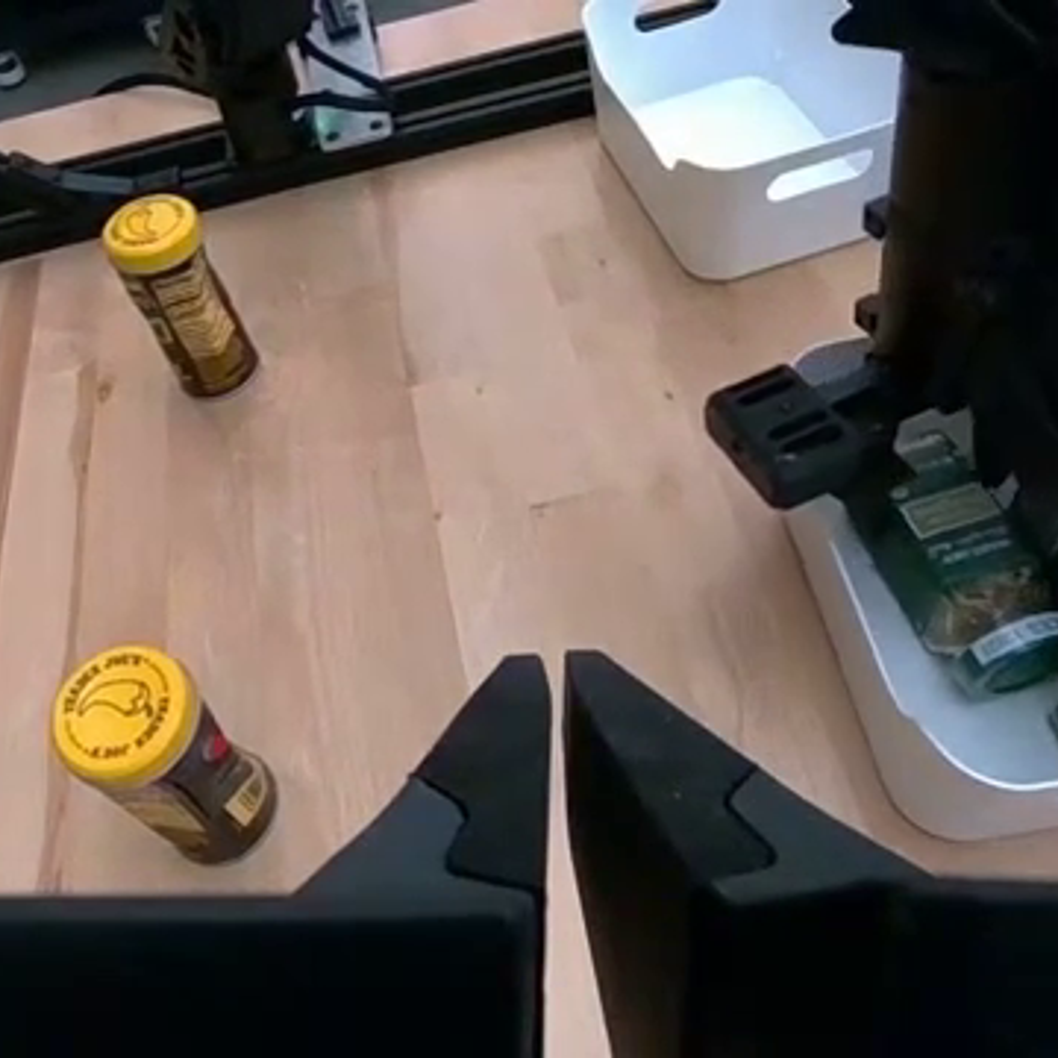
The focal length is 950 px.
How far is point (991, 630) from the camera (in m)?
0.34
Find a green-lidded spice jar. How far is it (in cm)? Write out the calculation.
Location: (956, 562)
Edges: (904, 480), (1029, 683)
Span in pixels = √((1029 - 904)² + (683 - 480)²) = 238 px
Physical span ≈ 8.6 cm
Depth = focal length · physical span / span in pixels = 950 · 8.6 / 238 = 34.3 cm
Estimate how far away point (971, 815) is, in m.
0.33
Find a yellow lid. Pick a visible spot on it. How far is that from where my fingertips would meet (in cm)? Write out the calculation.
Where the fingertips would meet: pixel (545, 695), depth ≈ 10.9 cm
Yellow lid: pixel (127, 709), depth ≈ 32.3 cm
Ahead = object depth - fingertip depth = 32.3 - 10.9 = 21.4 cm
Right of the fingertips ≈ -12.1 cm
Down from the fingertips ≈ 4.1 cm
Total distance = √(ahead² + right² + down²) = √(21.4² + (-12.1)² + 4.1²) = 24.9 cm
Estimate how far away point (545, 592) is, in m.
0.44
